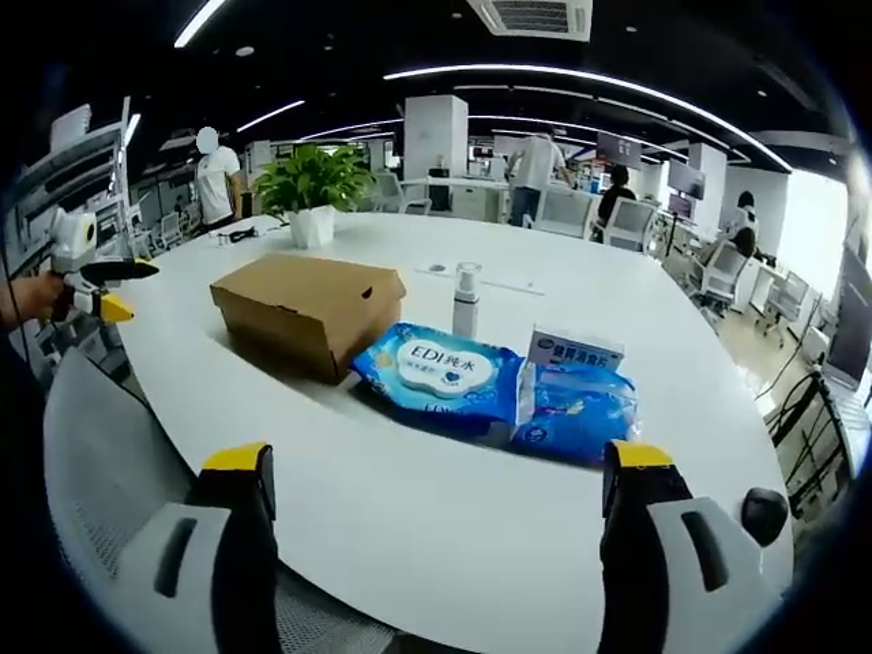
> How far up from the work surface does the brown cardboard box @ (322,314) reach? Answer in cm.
9.5 cm
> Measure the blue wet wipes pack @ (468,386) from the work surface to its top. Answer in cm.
3.8 cm
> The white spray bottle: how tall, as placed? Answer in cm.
12.0 cm
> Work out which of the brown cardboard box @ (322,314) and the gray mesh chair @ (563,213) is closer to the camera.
the brown cardboard box
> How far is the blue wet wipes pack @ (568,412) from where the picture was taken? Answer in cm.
23.4 cm
